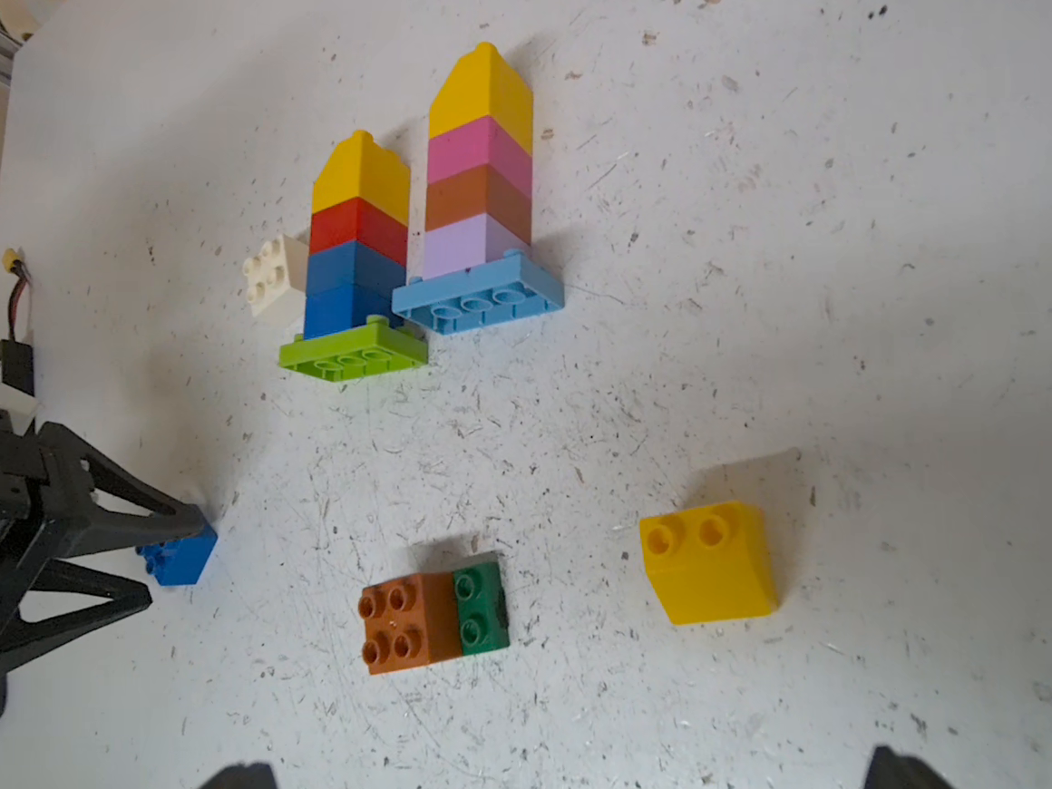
1. Would sliding the green brick at (x=482, y=609) rightward in the image start closing the horizontal gap to the yellow brick at (x=706, y=549)?
yes
2. A curtain drawn across the picture starting from the left side would cover which first, the orange brick at (x=410, y=620) or the yellow brick at (x=706, y=549)?
the orange brick
